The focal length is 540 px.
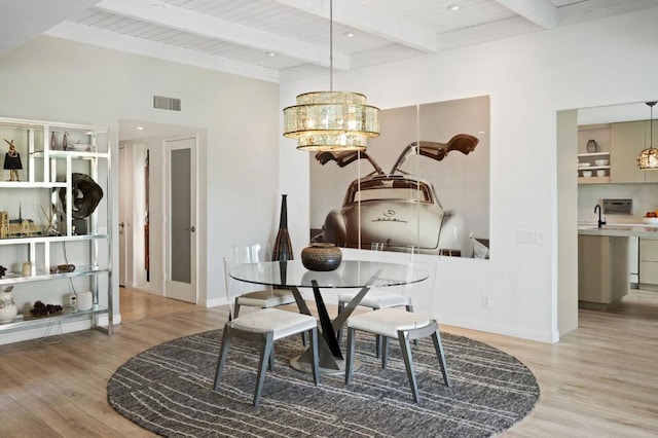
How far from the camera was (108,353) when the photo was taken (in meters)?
4.47

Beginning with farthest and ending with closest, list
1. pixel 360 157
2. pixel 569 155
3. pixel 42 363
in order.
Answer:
pixel 360 157 → pixel 569 155 → pixel 42 363

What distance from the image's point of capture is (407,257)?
579 cm

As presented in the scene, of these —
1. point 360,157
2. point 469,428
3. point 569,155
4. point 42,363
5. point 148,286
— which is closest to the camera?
point 469,428

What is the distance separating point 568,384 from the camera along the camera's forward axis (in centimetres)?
371

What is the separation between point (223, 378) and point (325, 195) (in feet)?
10.6

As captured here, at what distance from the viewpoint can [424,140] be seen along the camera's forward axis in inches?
222

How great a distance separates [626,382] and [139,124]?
5.08 metres

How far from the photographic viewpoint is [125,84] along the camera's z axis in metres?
5.50

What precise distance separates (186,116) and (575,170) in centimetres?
411

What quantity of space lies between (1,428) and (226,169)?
399 cm

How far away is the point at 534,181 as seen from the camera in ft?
16.1

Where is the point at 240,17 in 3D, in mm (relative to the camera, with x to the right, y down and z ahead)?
(-821, -1856, 5004)

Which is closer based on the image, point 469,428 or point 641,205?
point 469,428

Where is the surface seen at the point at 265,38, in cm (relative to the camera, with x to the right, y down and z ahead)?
(-64, -181, 545)

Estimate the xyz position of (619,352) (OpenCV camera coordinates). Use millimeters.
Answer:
(2410, 1105, 4496)

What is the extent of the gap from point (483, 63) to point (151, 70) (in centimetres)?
339

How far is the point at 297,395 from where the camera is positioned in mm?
3492

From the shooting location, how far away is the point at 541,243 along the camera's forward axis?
16.0ft

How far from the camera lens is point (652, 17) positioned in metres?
4.27

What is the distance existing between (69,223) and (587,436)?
4331 millimetres

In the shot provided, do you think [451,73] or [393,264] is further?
[451,73]

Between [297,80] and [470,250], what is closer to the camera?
[470,250]
